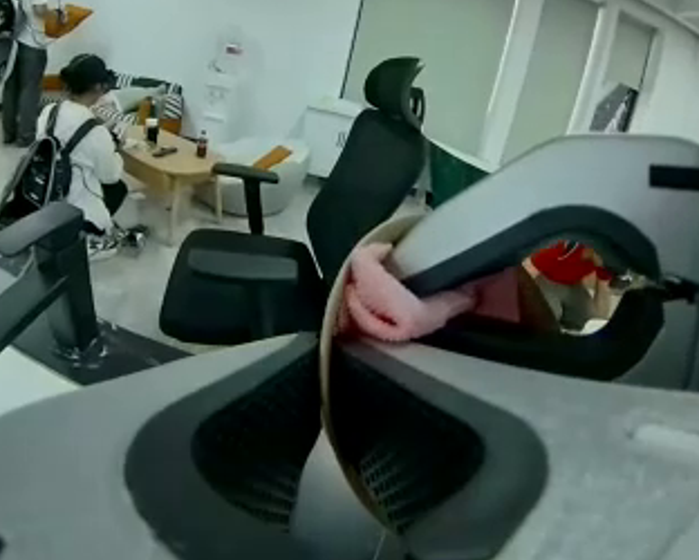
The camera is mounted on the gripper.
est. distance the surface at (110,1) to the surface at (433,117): 3.67 metres
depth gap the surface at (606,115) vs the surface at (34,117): 1.11 metres
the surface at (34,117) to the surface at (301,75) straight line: 2.54 metres
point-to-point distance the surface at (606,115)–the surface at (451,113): 2.00 metres
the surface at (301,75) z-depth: 2.75 metres
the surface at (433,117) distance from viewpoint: 3.08 metres
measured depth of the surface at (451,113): 3.05 metres
